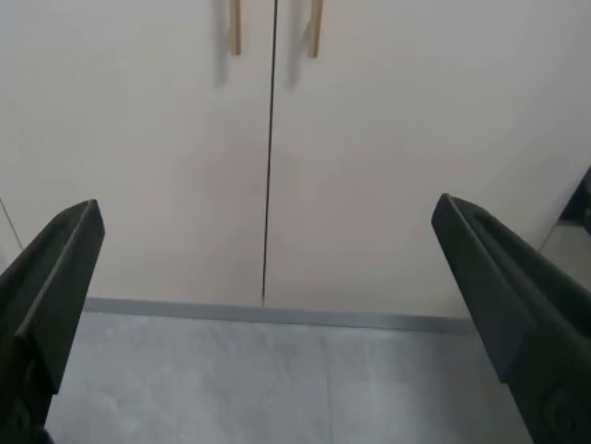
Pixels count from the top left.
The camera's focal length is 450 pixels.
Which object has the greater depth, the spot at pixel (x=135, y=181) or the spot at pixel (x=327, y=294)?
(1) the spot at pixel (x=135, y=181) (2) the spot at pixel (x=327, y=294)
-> 2
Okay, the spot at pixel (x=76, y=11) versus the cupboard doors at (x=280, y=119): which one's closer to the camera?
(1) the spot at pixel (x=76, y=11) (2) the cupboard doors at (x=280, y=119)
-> 1
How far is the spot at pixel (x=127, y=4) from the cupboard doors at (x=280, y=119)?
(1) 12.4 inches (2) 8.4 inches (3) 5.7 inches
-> 2
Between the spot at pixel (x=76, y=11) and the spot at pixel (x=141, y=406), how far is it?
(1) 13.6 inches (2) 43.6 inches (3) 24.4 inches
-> 3
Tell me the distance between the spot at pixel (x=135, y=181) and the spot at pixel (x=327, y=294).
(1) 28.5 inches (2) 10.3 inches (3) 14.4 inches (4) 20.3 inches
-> 3
